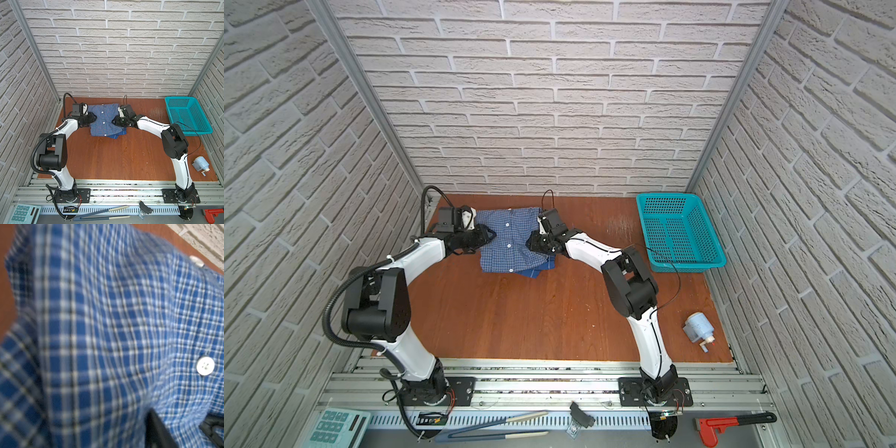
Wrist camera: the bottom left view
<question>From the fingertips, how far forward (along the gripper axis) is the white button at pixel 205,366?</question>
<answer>Approximately 3.1 centimeters</answer>
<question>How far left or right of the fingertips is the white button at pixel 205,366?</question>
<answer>6.9 centimeters right</answer>
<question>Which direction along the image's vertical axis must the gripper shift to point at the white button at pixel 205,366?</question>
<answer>Up</answer>
